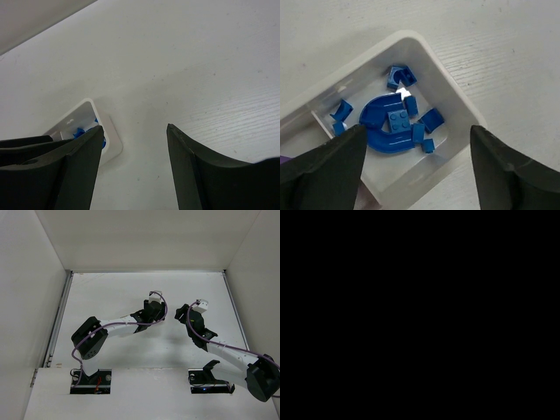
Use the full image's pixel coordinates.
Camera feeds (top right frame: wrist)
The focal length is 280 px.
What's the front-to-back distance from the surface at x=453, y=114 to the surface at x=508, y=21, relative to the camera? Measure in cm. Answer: 5.9 cm
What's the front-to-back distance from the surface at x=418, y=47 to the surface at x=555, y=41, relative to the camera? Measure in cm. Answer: 8.5 cm
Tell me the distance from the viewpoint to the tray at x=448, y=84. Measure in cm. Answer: 19.2 cm
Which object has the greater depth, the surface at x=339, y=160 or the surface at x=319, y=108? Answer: The surface at x=319, y=108
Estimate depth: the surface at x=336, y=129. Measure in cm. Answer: 21.4 cm
